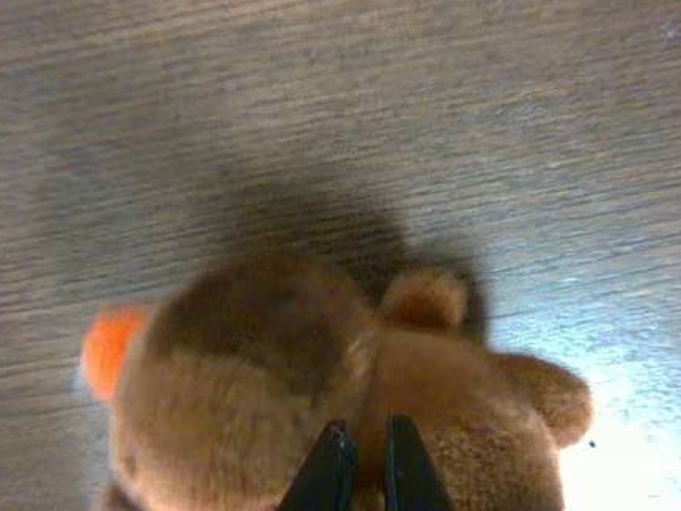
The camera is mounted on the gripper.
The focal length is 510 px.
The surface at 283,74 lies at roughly 0.15 meters from the camera.
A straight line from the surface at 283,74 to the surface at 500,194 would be 0.07 meters long.
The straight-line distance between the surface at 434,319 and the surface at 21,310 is 0.13 meters.
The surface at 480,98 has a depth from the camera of 0.15 meters.
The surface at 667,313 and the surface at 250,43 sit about 0.16 meters from each other.
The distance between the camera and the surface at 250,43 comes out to 0.15 meters.
